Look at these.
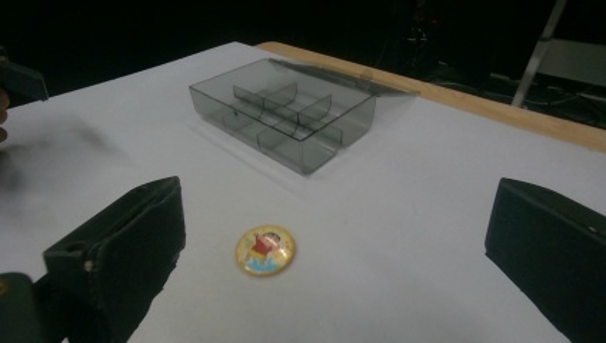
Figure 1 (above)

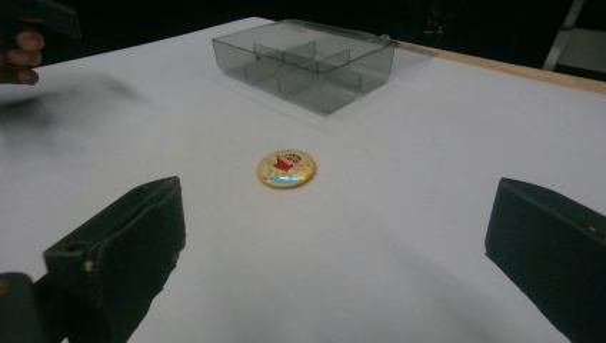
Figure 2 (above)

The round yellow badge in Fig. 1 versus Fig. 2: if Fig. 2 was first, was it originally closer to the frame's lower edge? No
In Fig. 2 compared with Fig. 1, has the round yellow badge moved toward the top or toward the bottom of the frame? Toward the top
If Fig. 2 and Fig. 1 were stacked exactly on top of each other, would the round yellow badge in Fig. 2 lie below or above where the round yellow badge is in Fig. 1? Above
